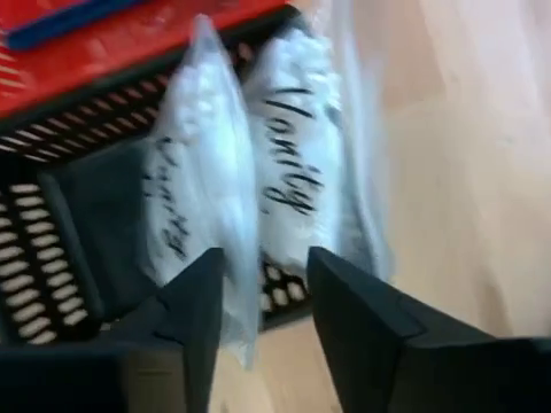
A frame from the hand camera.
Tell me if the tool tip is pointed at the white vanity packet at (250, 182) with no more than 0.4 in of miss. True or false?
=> false
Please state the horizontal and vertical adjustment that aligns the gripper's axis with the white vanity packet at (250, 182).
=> Move the gripper 0.6 cm to the left and 2.3 cm up.
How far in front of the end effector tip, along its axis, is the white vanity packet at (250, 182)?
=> 1.1 cm in the pointing direction.
